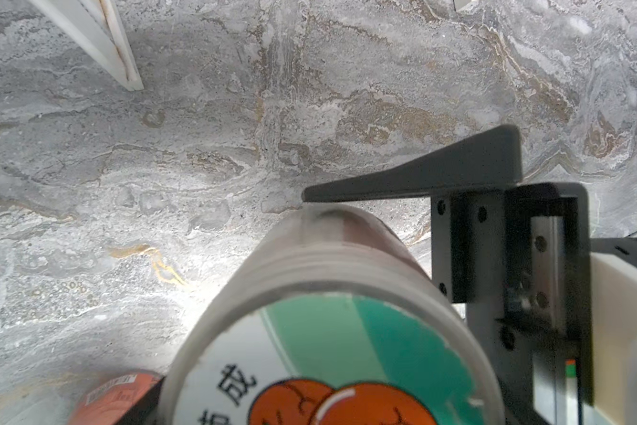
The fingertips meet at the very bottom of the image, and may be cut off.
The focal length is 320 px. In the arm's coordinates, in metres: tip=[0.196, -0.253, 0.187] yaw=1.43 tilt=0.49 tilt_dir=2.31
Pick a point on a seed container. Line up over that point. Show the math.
Seed container: pixel (326, 405)
Going straight down, the gripper lands at: (331, 394)
Error right in the image ≈ -0.012 m
Error up in the image ≈ 0.020 m, ignoring height (the point only appears below the landing spot because of the viewpoint)
Image right, in the arm's axes = (cos(yaw), sin(yaw)) = (cos(1.43), sin(1.43)) = (0.140, 0.990)
Image up, in the arm's axes = (-sin(yaw), cos(yaw)) = (-0.990, 0.140)
Move = error right * image right + error up * image up = -0.012 * (0.140, 0.990) + 0.020 * (-0.990, 0.140) = (-0.021, -0.009) m
Target = tip + move = (0.196, -0.253) + (-0.021, -0.009) = (0.175, -0.262) m
Distance to move = sqrt((-0.021)^2 + (-0.009)^2) = 0.023 m
Already lined up (within 0.02 m)? 0.023 >= 0.02, so no
